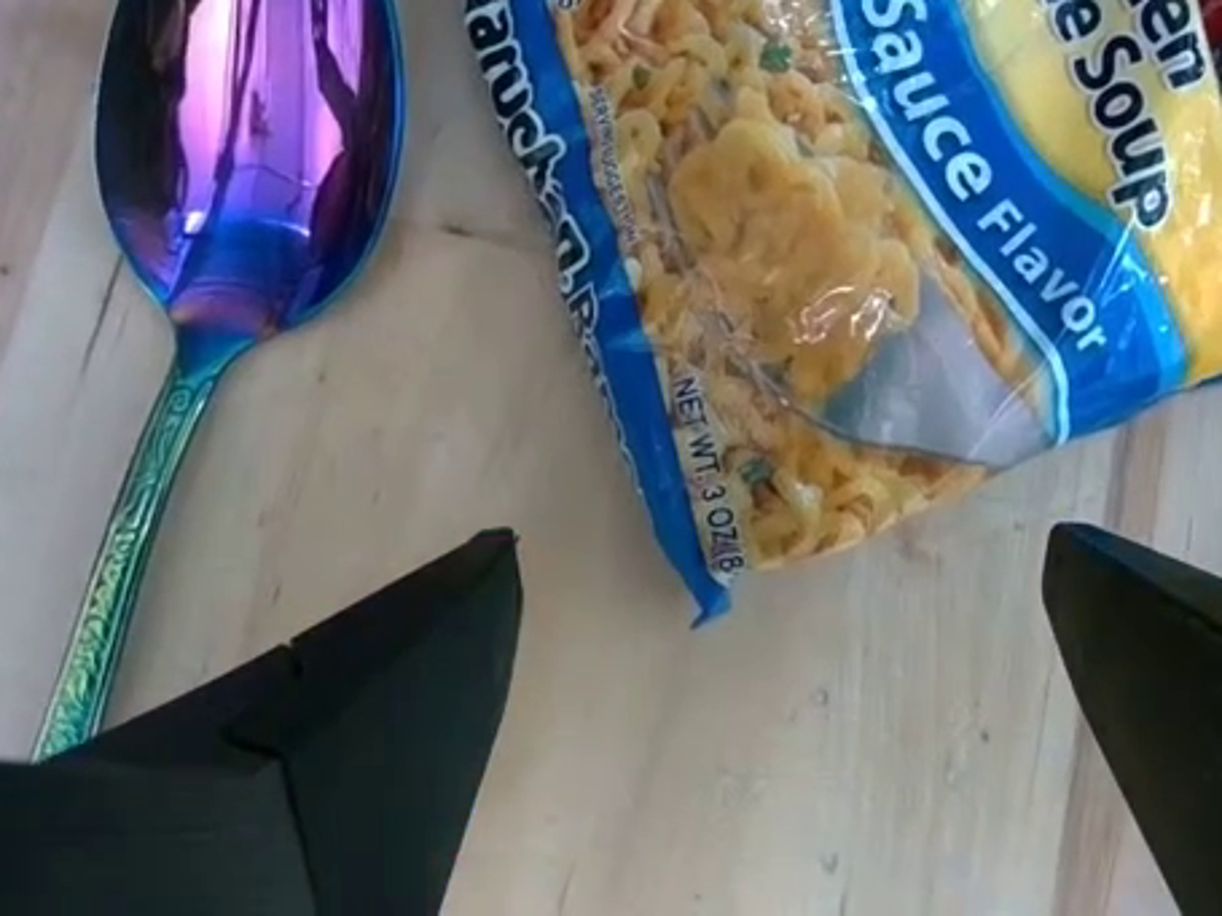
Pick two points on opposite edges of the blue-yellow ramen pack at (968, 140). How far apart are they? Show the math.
Real span ≈ 9.6 cm
Edges: (563, 291), (1208, 52)
Span in the image = √((1208 - 563)² + (291 - 52)²) = 688 px
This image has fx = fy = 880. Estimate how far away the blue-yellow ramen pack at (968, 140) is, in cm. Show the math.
Depth = focal length × real span / span in the image = 880 × 9.6 / 688 = 12.3 cm
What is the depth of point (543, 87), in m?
0.13
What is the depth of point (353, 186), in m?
0.12
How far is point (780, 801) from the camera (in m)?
0.14
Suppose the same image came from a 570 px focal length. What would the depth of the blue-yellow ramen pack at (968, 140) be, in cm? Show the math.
Depth = focal length × real span / span in the image = 570 × 9.6 / 688 = 8.0 cm
